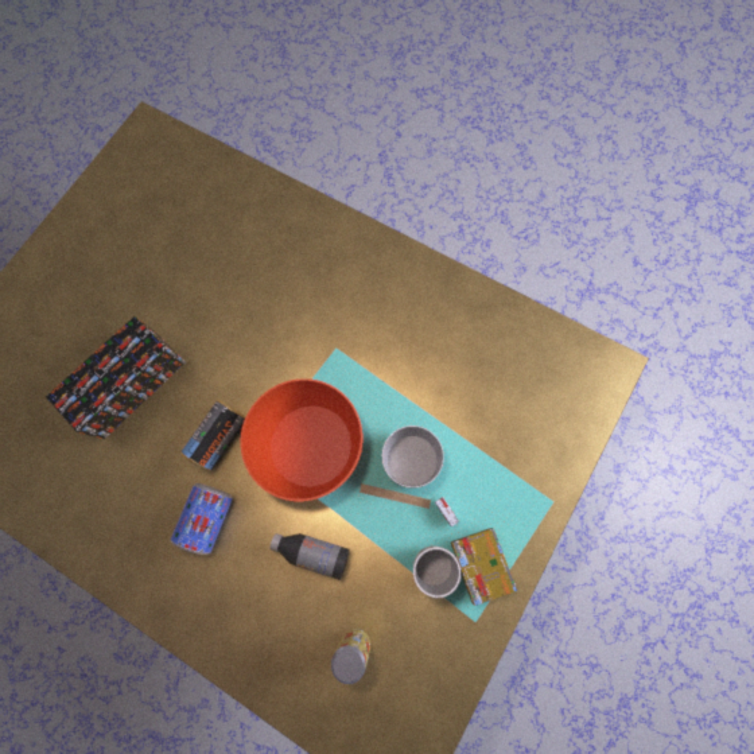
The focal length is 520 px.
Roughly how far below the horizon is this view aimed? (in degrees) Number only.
75
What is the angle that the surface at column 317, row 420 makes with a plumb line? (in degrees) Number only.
90
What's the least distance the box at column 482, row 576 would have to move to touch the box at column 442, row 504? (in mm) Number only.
25
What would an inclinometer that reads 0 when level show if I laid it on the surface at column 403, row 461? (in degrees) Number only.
0
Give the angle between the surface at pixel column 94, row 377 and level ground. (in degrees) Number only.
0
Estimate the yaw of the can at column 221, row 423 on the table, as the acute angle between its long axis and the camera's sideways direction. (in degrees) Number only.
58
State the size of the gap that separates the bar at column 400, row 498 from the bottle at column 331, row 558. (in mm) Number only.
102
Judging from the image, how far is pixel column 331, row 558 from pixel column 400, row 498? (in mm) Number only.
165
